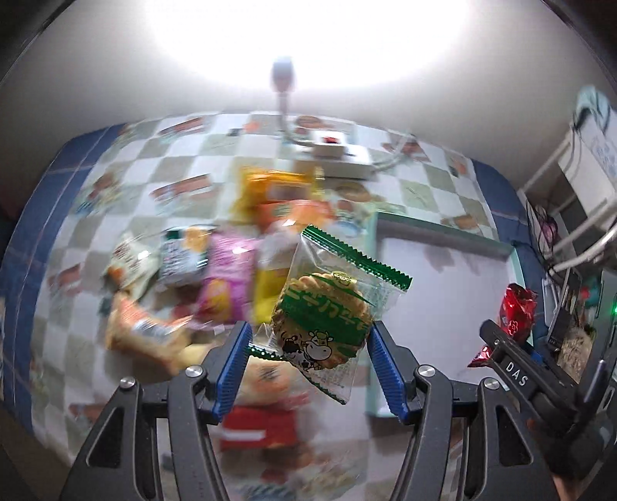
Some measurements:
- the surface at (214, 295) depth value: 20.5 cm
- the surface at (146, 335) to the surface at (251, 382) dist: 10.9 cm
- the surface at (146, 335) camera range: 17.7 cm
